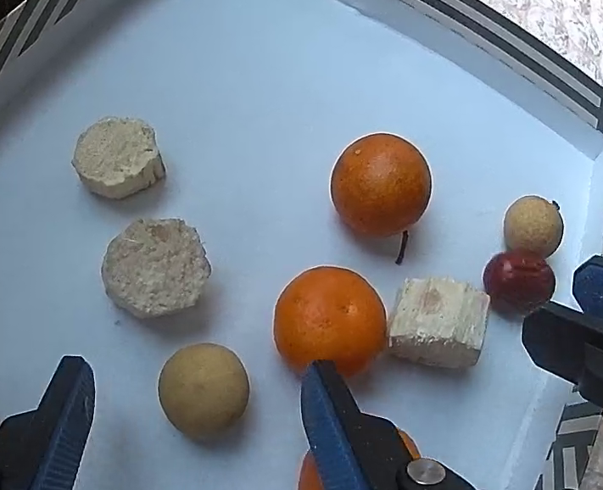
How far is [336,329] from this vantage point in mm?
135

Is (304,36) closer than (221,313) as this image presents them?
No

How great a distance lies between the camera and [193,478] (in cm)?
13.4

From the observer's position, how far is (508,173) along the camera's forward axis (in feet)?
0.68

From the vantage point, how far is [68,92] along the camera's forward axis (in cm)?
17.5

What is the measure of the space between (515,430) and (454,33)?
162 millimetres

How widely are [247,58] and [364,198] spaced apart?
0.275 ft

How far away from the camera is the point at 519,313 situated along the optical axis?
0.575ft

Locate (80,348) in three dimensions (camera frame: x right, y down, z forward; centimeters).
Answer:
(-6.4, 3.1, 14.1)

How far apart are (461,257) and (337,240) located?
48mm

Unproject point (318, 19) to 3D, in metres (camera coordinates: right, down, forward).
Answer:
(0.011, -0.100, 0.218)

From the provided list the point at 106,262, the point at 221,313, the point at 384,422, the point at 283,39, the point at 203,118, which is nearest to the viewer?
the point at 384,422

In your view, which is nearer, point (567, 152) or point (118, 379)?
point (118, 379)

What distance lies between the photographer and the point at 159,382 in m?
0.14

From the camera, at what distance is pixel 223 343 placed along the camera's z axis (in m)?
0.15

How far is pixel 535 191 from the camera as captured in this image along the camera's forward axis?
206 mm

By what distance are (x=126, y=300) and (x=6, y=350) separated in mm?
43
